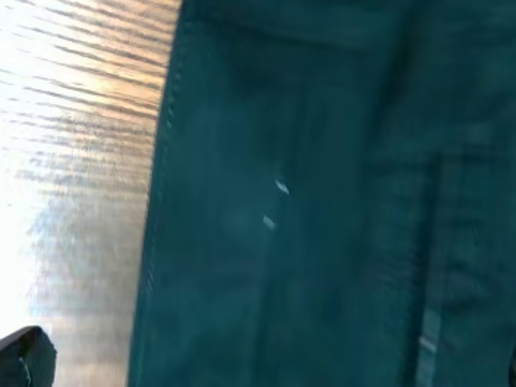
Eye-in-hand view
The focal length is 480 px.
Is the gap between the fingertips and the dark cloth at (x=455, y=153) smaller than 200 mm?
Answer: yes
